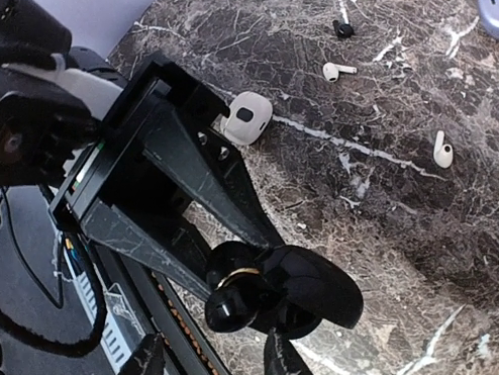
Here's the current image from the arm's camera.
Compute the displacement from the fingertips to the white earbud @ (x=442, y=152) in the end-effector frame.
[A] right by 7 in, up by 0 in and forward by 6 in
[B] left by 7 in, up by 0 in and forward by 6 in
[A]
